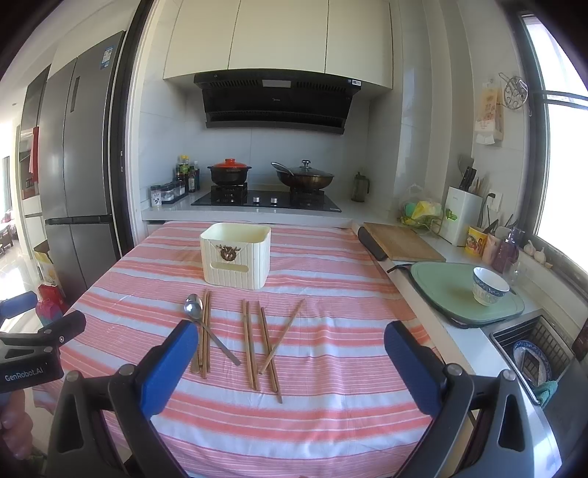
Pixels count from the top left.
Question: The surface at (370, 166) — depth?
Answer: Approximately 1.293 metres.

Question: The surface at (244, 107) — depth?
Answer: Approximately 1.118 metres.

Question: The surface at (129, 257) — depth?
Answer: Approximately 0.616 metres.

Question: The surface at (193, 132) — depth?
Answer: Approximately 1.281 metres.

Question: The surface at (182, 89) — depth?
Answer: Approximately 1.062 metres.

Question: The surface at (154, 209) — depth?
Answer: Approximately 0.963 metres.

